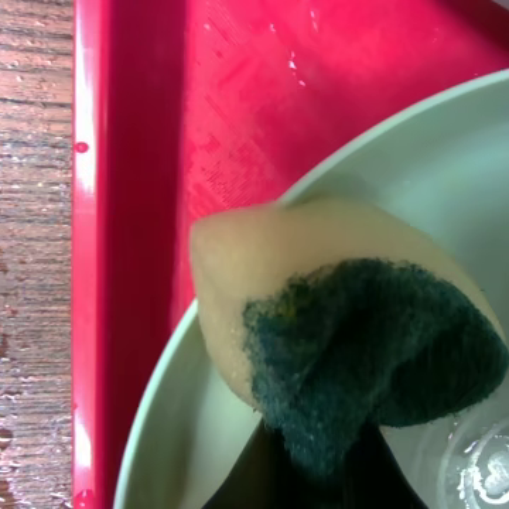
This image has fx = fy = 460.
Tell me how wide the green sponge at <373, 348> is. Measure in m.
Somewhere near 0.039 m.
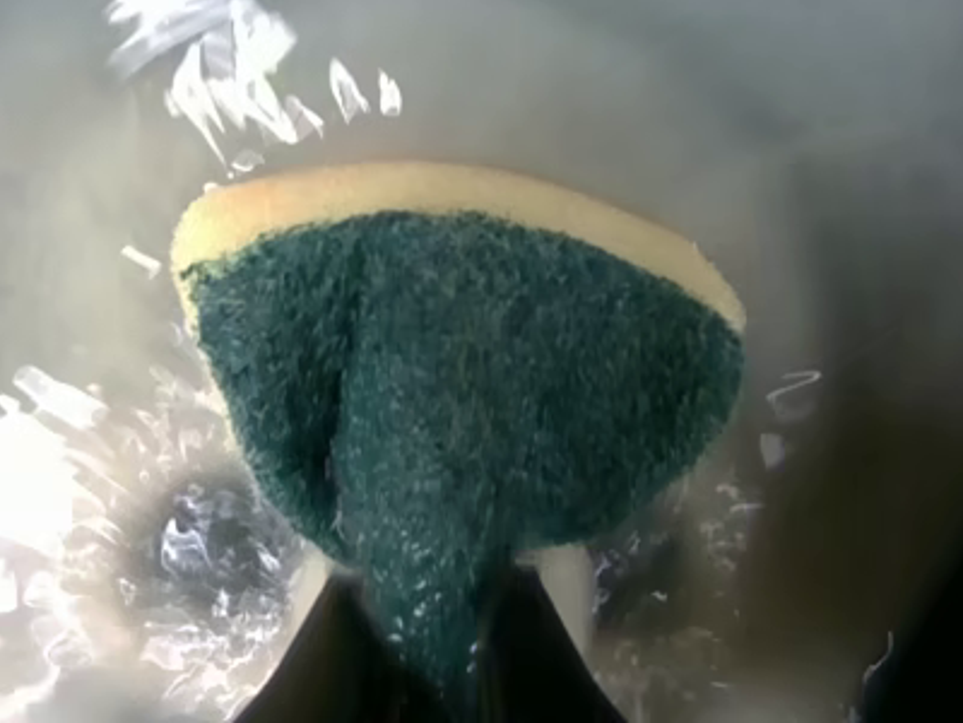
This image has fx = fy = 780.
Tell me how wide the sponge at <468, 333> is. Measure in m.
Somewhere near 0.059 m.
